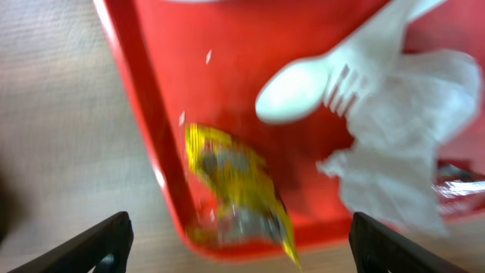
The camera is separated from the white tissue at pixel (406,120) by 0.137 meters.
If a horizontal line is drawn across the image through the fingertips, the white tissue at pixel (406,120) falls above it.
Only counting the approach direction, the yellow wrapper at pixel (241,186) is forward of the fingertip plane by 0.046 meters.
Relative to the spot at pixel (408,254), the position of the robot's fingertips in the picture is higher.
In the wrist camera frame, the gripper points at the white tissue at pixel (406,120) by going up.
